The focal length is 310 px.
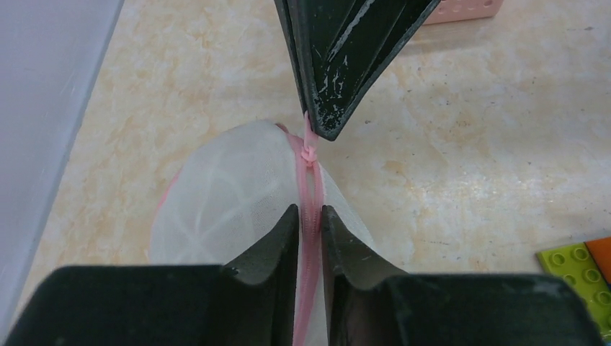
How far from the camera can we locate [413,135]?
1.030 feet

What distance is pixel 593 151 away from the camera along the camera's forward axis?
0.270 m

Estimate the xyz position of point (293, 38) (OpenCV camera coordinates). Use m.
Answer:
(-0.007, -0.057, 0.131)

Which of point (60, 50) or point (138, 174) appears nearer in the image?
point (138, 174)

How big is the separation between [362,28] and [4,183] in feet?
1.534

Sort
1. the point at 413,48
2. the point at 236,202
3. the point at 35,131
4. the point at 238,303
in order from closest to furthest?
the point at 238,303
the point at 236,202
the point at 413,48
the point at 35,131

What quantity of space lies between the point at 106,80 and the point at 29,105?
0.098 meters

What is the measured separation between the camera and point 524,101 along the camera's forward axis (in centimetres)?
29.9

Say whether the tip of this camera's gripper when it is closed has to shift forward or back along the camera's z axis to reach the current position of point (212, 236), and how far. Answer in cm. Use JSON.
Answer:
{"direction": "forward", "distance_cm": 4.0}

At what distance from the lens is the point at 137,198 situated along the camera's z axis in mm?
369

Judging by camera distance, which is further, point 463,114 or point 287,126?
point 287,126

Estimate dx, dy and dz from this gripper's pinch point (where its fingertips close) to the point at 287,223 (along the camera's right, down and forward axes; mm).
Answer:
(-9, 0, -31)

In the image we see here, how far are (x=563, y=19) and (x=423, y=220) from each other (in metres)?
0.258

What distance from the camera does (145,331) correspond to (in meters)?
0.029

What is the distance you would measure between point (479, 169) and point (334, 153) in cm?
13.9

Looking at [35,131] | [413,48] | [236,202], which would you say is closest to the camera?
[236,202]

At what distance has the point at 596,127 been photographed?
0.276 m

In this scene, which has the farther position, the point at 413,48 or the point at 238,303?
the point at 413,48

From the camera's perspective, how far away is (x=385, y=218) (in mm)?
293

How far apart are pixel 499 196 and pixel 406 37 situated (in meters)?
0.209

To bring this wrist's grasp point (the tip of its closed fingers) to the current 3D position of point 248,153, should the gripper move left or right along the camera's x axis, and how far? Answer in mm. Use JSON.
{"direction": "left", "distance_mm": 39}

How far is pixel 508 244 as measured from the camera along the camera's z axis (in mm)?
261

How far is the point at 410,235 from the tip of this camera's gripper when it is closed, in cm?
16.6

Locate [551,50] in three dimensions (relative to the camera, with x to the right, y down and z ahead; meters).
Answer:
(0.243, -0.124, 0.310)

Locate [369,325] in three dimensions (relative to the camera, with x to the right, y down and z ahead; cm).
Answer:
(0.9, 2.4, 5.0)

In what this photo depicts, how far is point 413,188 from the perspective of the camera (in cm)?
29.6

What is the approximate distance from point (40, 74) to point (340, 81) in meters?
0.477
